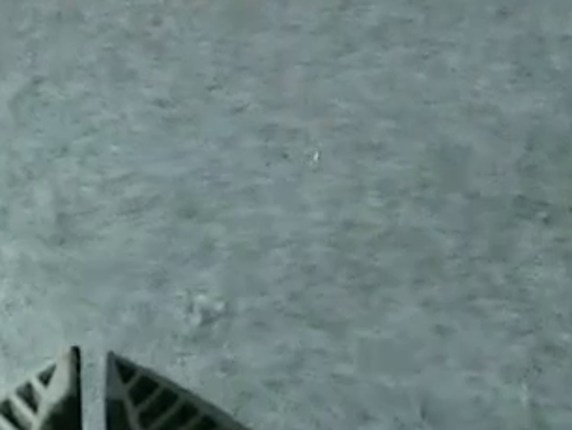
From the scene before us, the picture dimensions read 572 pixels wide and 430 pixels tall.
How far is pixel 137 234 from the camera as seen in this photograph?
293mm

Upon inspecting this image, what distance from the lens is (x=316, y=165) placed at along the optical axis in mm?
306

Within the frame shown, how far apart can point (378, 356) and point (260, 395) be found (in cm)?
3.7

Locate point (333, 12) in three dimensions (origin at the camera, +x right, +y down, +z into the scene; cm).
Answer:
(2.0, -8.6, 36.5)

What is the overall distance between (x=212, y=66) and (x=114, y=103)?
0.043 metres

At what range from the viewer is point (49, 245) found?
294mm

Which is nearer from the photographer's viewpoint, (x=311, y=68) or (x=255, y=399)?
(x=255, y=399)

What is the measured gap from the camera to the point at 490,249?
0.276 meters

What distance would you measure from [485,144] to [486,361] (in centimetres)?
8.7

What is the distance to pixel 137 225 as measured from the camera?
295mm

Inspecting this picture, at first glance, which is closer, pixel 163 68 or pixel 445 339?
pixel 445 339

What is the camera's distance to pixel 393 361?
0.830 ft

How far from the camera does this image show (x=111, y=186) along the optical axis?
31.0cm

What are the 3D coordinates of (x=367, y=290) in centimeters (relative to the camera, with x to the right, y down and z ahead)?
(2.5, 2.4, 26.9)

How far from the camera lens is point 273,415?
245 mm

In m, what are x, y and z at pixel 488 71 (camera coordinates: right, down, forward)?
(0.075, -0.053, 0.331)

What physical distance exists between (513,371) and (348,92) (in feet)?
0.423

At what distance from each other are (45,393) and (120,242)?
0.179 metres

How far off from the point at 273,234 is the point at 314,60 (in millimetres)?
91

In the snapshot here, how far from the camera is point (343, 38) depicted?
0.353 meters
